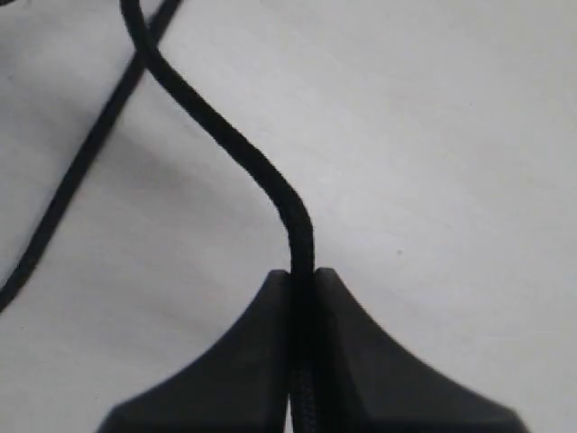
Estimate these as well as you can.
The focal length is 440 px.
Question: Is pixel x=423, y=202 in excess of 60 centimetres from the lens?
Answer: no

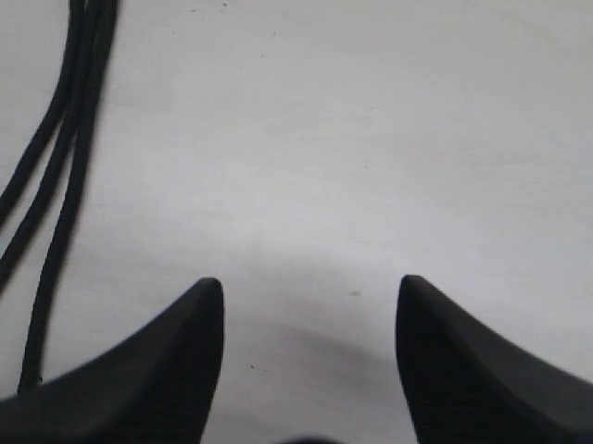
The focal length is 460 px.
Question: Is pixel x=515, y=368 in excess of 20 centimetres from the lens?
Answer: no

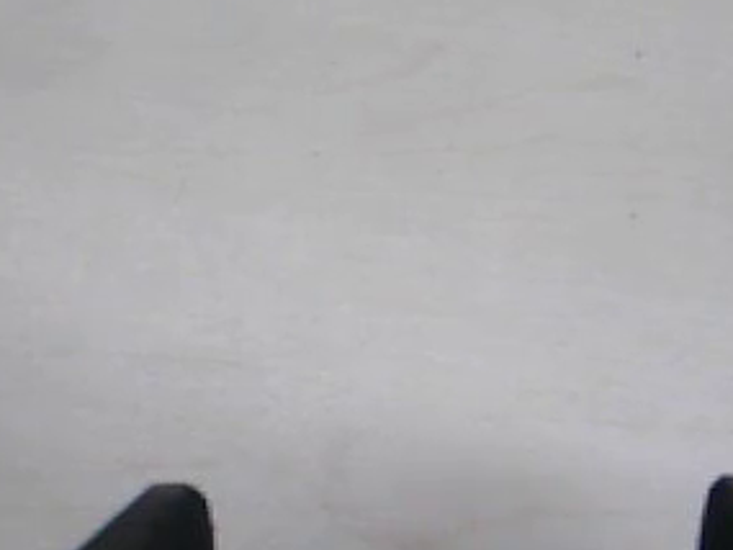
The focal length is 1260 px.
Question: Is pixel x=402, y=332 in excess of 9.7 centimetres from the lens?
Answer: yes

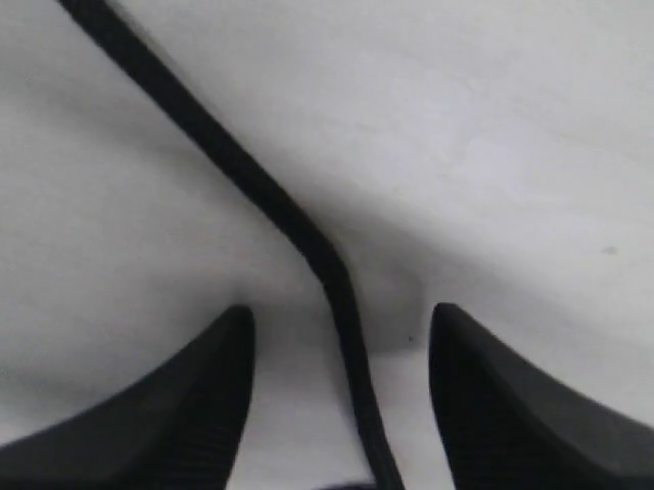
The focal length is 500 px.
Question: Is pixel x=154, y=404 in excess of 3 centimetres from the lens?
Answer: yes

